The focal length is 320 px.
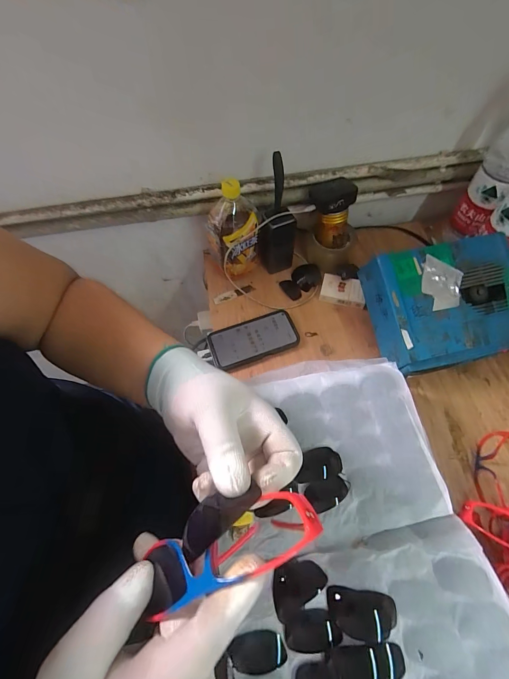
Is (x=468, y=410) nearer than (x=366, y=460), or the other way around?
(x=366, y=460)

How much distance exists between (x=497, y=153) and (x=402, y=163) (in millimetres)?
164

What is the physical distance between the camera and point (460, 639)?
0.310 meters

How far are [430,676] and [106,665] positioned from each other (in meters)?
0.314

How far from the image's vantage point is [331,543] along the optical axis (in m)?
0.365

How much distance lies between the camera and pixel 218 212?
0.613 meters

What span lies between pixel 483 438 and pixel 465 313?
8.10 inches

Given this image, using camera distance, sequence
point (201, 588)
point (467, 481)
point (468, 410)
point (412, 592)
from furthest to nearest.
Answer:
point (468, 410) > point (467, 481) > point (412, 592) > point (201, 588)

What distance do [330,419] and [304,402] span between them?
1.54 inches

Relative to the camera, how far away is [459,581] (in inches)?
12.94

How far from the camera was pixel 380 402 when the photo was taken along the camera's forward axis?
425mm

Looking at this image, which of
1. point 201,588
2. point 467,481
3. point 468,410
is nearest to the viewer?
point 201,588

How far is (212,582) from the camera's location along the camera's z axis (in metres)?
0.172

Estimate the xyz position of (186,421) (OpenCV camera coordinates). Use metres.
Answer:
(-0.049, 0.059, 0.230)

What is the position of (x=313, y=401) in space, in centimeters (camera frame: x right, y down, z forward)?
(7.9, 8.4, 43.2)

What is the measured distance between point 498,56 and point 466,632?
737 mm

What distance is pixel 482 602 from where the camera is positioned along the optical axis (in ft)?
1.049

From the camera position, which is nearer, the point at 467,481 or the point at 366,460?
the point at 366,460

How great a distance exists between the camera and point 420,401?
0.547 metres

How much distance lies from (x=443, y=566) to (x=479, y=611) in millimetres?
44

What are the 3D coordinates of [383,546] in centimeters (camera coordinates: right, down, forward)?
(14.3, 23.1, 35.6)

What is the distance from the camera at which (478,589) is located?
0.324 metres

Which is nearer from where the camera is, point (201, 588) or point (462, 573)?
point (201, 588)
